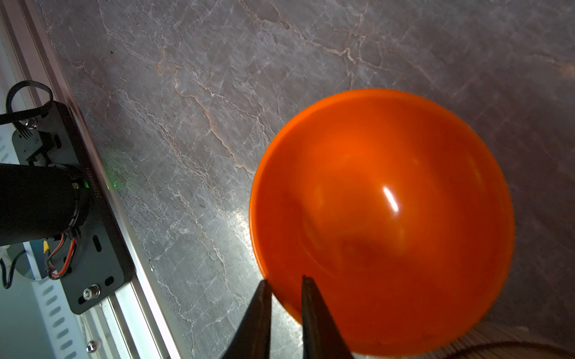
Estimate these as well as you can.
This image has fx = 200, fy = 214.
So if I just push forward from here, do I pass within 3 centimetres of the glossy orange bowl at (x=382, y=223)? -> no
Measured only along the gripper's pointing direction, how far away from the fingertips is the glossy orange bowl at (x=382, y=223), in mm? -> 39 millimetres
